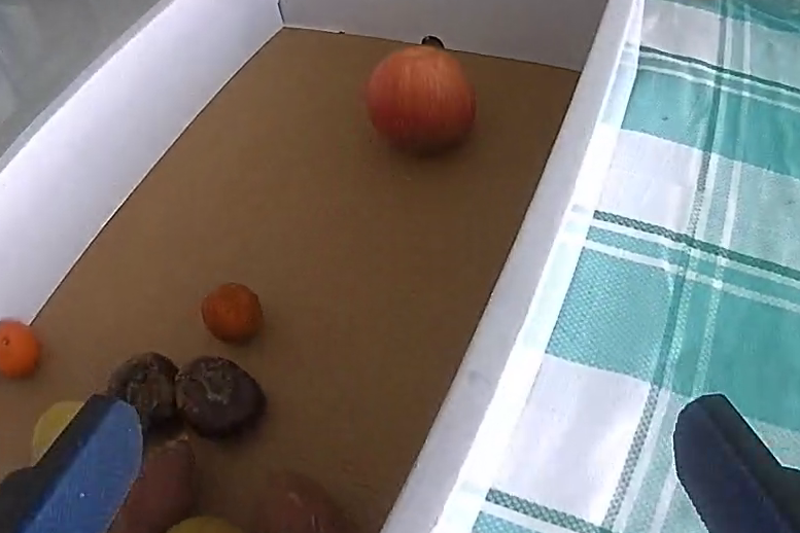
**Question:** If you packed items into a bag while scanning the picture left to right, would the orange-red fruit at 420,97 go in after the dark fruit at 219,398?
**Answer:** yes

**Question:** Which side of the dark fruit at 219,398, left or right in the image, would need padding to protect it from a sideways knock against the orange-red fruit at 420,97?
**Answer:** right

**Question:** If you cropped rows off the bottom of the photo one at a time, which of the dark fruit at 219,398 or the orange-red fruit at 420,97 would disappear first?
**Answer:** the dark fruit

